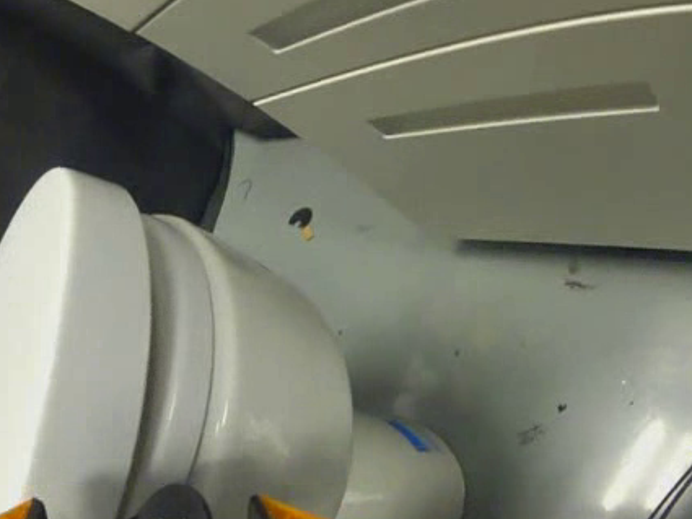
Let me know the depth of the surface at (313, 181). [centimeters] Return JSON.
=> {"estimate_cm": 110.5}
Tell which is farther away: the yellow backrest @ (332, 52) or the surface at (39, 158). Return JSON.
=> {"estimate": null}
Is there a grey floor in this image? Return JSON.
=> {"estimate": true}
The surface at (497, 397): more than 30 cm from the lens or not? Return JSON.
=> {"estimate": true}
